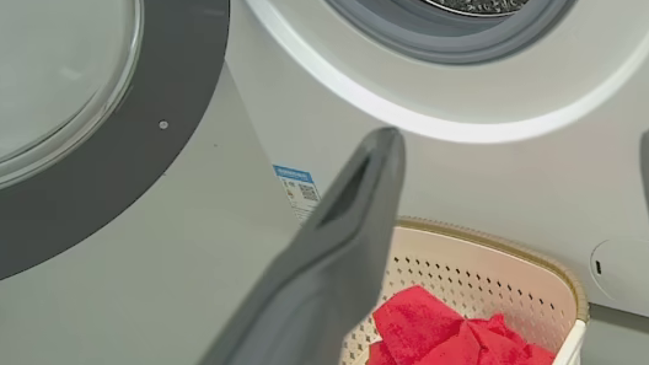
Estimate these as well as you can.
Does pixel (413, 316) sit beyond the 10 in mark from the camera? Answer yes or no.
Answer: Yes.
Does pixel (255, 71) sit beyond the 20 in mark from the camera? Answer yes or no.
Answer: Yes.
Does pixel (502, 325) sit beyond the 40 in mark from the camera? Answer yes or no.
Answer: No.
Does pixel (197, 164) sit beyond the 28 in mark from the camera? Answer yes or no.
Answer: Yes.
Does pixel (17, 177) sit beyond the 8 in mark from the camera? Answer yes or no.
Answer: Yes.
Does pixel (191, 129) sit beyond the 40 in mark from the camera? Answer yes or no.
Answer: No.
